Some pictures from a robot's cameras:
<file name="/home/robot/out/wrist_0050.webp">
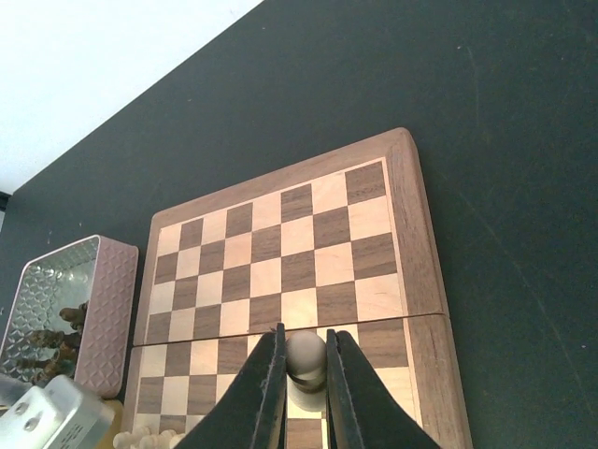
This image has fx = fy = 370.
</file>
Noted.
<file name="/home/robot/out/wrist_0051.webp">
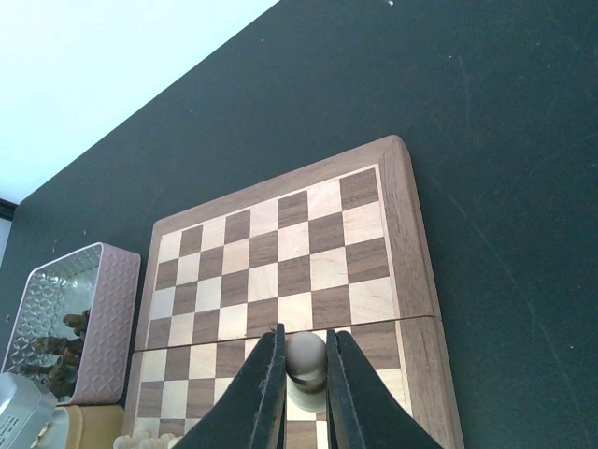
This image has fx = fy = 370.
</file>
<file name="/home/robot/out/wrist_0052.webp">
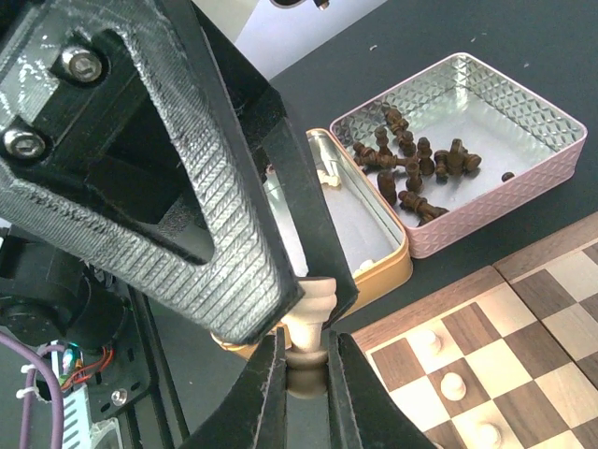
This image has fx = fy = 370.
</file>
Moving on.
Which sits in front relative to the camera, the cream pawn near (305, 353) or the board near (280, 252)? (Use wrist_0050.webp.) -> The cream pawn.
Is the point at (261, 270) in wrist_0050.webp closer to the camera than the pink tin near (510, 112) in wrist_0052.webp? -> Yes.
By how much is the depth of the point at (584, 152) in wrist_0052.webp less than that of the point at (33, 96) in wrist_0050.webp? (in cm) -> 26.4cm.
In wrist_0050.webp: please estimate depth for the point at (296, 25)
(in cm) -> 43.6cm.
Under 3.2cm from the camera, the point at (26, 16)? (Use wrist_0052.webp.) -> No.
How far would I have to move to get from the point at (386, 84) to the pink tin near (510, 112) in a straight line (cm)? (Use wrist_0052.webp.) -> 16.3cm.
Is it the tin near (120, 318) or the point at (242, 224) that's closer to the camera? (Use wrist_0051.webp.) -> The point at (242, 224).
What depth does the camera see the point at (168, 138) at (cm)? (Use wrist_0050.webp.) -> 49.6cm.
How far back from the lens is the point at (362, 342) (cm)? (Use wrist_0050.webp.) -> 23.8cm.
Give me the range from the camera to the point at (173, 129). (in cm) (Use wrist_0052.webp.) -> 6.9cm.
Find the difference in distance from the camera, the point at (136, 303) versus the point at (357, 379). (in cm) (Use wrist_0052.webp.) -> 34.9cm.
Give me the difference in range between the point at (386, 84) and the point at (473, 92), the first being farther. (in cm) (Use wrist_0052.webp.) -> 6.8cm.
